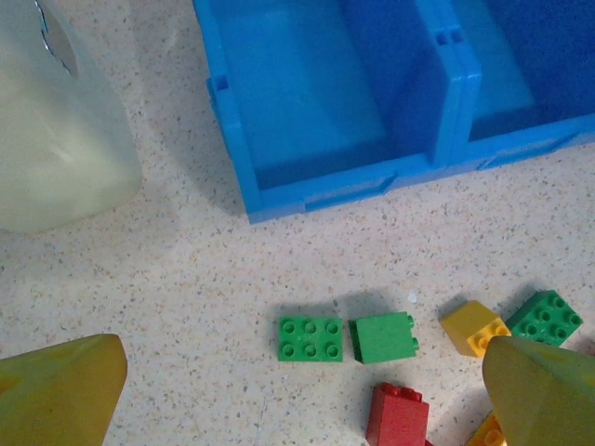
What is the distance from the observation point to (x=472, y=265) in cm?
30.5

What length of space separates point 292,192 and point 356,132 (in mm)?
111

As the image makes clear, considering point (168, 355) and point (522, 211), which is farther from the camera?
point (522, 211)

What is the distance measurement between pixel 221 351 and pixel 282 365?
1.89 inches

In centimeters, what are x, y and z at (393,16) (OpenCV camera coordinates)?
(7.3, -15.7, 27.3)

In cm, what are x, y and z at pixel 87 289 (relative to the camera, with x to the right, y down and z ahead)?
(-16.9, 5.4, 28.9)

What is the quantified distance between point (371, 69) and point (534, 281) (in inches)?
9.23

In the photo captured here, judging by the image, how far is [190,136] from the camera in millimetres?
328

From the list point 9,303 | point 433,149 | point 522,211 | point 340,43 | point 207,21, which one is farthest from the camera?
point 340,43

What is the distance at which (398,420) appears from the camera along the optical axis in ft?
0.799

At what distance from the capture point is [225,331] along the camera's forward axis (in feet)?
0.933

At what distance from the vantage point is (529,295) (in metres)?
0.300

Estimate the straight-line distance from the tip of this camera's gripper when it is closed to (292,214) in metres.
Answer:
0.198

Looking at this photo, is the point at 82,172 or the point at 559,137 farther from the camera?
the point at 559,137

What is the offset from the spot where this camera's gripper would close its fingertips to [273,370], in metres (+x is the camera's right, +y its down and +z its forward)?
(-0.019, 0.080, 0.185)

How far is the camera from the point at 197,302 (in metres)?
0.290

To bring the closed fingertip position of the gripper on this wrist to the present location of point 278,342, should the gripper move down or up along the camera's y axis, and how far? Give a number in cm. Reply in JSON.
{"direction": "down", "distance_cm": 5.4}

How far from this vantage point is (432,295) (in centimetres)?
29.7

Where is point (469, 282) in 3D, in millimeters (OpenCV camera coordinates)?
(143, 51, 301)

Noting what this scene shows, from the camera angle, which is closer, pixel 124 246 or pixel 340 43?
pixel 124 246

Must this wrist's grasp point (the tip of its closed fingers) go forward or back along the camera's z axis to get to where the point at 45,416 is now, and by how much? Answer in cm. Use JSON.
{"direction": "back", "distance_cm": 2.6}

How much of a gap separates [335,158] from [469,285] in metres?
0.157

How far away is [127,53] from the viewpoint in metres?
0.350

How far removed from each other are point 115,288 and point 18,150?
13.4 cm

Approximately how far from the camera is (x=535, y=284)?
0.302 metres

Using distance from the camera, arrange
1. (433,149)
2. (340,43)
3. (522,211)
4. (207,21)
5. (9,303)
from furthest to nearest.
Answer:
(340,43) > (522,211) > (9,303) > (433,149) > (207,21)

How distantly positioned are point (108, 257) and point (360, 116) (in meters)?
0.252
